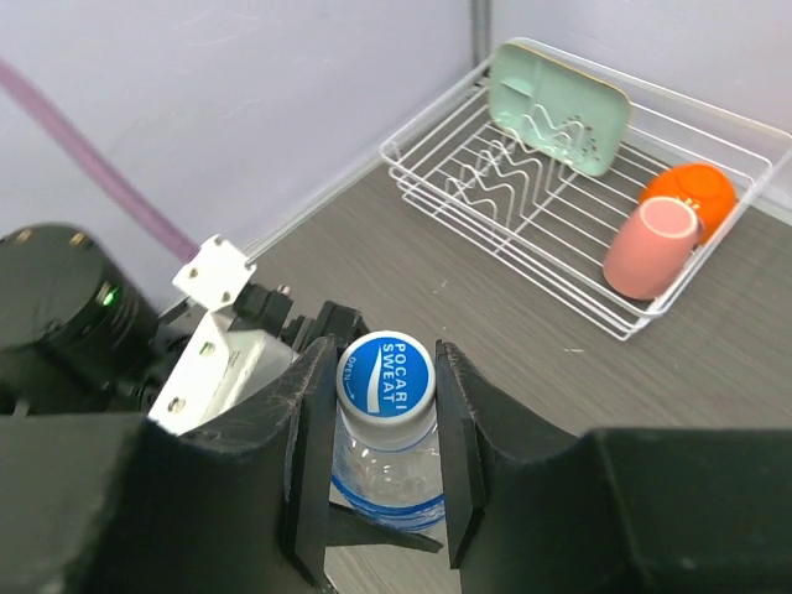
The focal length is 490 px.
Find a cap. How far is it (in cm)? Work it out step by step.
Location: (386, 368)
Endpoints: (386, 331), (386, 449)
Size in the image = 449 − 331 = 118 px
Physical size ≈ 3.5 cm
Depth = focal length × physical size / size in the image = 490 × 3.5 / 118 = 14.5 cm
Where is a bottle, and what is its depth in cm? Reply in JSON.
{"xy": [386, 451], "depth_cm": 14.6}
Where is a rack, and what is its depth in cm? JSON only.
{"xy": [548, 219], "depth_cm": 66.9}
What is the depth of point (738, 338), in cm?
55.4
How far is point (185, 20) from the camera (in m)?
0.543
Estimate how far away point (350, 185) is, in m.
0.781
